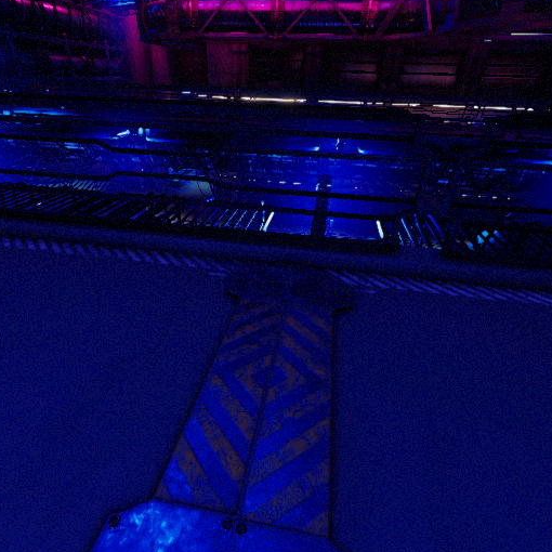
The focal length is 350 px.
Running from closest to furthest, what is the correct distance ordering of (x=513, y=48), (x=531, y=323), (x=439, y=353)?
(x=439, y=353) < (x=531, y=323) < (x=513, y=48)

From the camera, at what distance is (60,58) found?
24482 millimetres

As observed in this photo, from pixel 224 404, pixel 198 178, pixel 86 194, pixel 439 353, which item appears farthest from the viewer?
pixel 86 194

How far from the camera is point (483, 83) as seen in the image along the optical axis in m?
23.6

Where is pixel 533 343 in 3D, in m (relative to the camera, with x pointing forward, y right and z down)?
(2.59, 1.89, 0.51)

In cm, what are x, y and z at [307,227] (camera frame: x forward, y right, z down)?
(2837, 253, -380)

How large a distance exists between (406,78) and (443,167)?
1248cm

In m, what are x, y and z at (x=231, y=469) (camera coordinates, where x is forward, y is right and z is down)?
(1.59, -0.22, 0.92)

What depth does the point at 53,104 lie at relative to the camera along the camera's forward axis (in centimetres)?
333

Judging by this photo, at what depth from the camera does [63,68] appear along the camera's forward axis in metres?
24.7

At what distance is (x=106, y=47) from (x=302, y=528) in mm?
36393

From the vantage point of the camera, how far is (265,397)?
6.49 ft

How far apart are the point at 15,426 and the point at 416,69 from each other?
28.1 m

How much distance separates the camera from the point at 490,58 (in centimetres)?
2293

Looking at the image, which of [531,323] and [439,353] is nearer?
[439,353]

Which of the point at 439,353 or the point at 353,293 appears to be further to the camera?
the point at 353,293

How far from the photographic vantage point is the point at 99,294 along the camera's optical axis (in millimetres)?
2914

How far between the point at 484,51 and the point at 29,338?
28.3 m

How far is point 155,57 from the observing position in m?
33.3

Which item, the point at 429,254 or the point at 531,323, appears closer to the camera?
the point at 531,323

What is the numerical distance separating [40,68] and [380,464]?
29965mm

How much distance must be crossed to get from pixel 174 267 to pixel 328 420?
2185mm

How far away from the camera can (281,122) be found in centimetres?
1741
